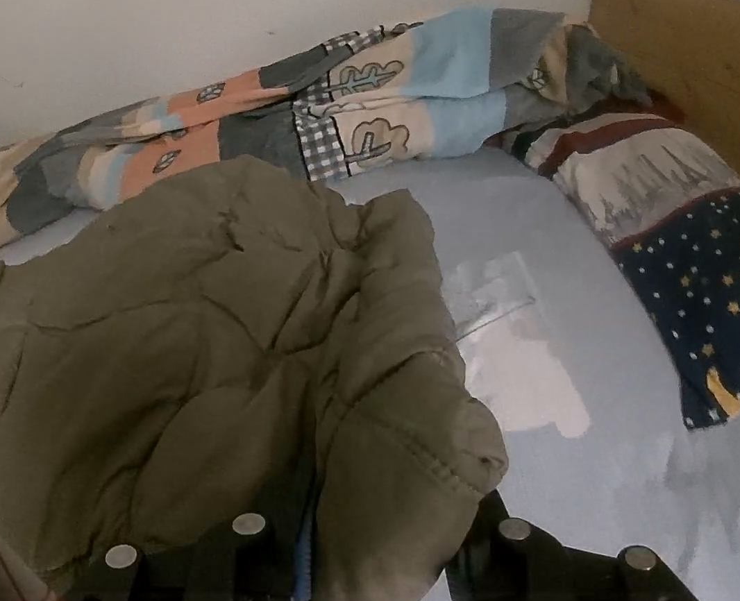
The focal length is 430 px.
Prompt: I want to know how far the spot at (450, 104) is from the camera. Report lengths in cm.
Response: 56.2 cm

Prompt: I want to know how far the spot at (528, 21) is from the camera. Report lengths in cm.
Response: 51.2 cm

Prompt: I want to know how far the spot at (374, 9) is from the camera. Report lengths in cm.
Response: 85.4 cm

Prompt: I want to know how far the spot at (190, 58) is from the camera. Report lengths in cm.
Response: 86.3 cm

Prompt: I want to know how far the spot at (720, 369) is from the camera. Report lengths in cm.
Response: 29.3 cm

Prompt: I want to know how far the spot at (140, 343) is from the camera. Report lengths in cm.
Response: 13.5 cm

